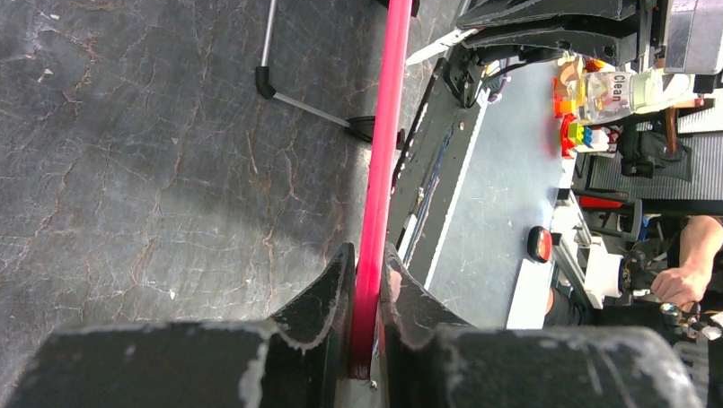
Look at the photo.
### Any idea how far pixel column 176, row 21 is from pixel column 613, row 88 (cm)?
~89.2cm

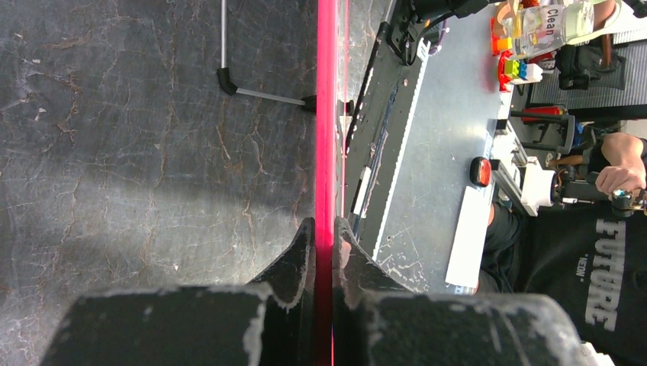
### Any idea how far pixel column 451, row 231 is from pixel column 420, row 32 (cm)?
~39.6cm

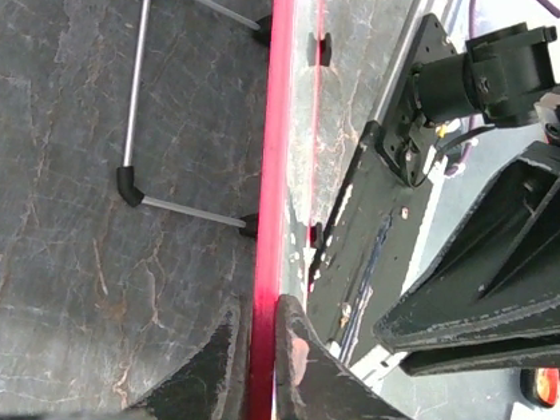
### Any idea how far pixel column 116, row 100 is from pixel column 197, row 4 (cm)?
~10.4cm

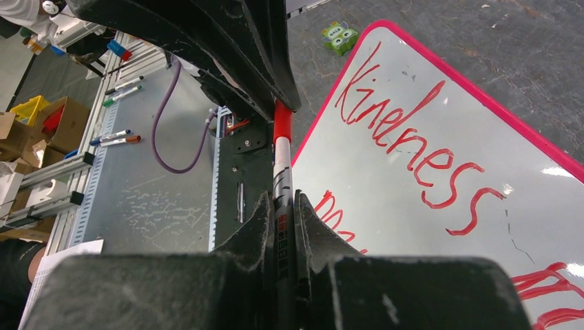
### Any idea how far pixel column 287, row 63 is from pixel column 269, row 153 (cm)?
~34.3cm

